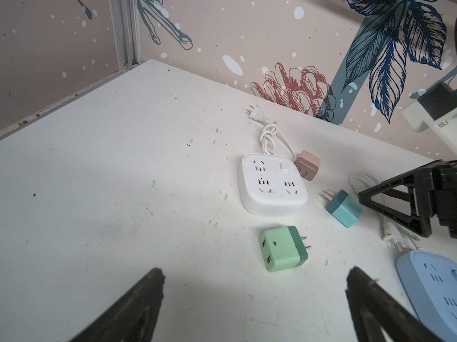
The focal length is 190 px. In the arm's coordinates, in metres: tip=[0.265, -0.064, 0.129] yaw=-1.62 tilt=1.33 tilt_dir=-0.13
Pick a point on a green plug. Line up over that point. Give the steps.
Green plug: pixel (281, 251)
Where the gripper would land: (211, 333)
Gap right in the picture ≈ 0.065 m
Gap up in the picture ≈ 0.066 m
Picture right, in the arm's axes = (cos(yaw), sin(yaw)) = (cos(-1.62), sin(-1.62)) = (-0.049, -0.999)
Picture up, in the arm's axes = (-sin(yaw), cos(yaw)) = (0.999, -0.049)
Move = gap right × picture right + gap up × picture up = 0.065 × (-0.049, -0.999) + 0.066 × (0.999, -0.049) = (0.063, -0.068) m
Target = tip + move = (0.265, -0.064) + (0.063, -0.068) = (0.328, -0.132) m
Length of the move = √(0.063² + (-0.068)²) = 0.093 m
Lined up before the move (within 0.02 m)? 0.093 ≥ 0.02, so no
